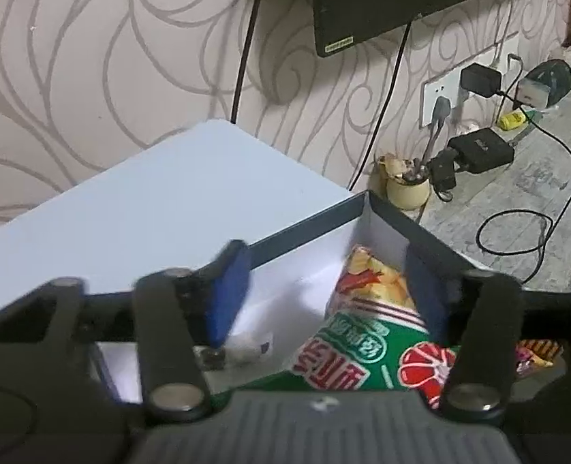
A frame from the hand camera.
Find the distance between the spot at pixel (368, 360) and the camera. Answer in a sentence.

The spot at pixel (368, 360) has a depth from the camera of 17.1 cm.

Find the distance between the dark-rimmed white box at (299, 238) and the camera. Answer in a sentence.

The dark-rimmed white box at (299, 238) has a depth from the camera of 27.3 cm.

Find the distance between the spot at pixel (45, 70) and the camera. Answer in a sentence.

The spot at pixel (45, 70) has a depth from the camera of 43.0 cm.

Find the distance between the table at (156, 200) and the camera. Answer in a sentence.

The table at (156, 200) has a depth from the camera of 36.2 cm.

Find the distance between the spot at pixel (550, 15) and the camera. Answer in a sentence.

The spot at pixel (550, 15) has a depth from the camera of 101.7 cm.

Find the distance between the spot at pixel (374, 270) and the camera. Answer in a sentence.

The spot at pixel (374, 270) has a depth from the camera of 20.7 cm.

